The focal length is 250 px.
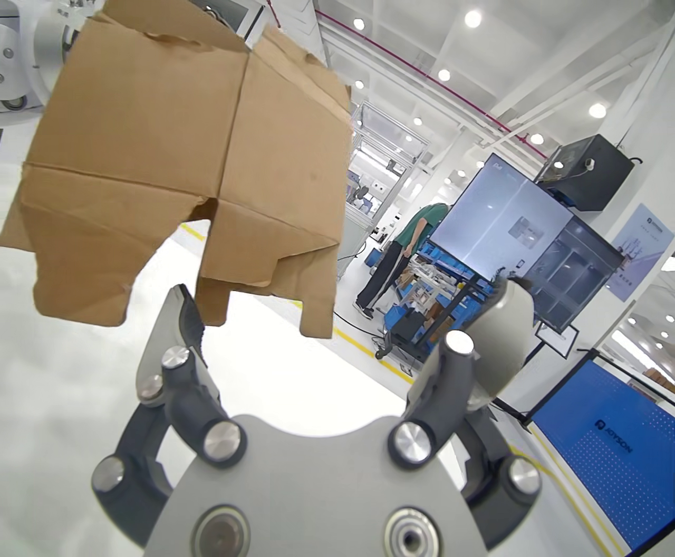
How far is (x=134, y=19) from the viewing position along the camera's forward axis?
0.117m

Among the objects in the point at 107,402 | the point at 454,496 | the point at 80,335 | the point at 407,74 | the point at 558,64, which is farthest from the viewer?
the point at 407,74

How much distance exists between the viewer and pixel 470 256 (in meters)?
2.077

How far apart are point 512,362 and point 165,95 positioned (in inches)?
7.36

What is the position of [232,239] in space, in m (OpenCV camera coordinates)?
(-0.048, -0.017, 0.131)

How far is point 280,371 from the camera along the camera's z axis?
1.363 feet

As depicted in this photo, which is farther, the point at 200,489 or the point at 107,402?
the point at 107,402

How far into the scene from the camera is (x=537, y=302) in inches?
86.55

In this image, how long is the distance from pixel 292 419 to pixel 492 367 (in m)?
0.334

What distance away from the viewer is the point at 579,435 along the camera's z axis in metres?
2.342

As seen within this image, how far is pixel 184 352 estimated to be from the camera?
0.084m

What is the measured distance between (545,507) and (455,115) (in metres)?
5.674

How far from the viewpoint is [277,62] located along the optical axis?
0.468 feet

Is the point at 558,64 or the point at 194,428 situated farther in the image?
the point at 558,64

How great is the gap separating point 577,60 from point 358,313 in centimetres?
427.5

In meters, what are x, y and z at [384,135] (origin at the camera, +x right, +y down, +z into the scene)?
(0.805, -1.886, 3.441)

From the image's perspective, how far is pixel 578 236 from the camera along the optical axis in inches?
81.67
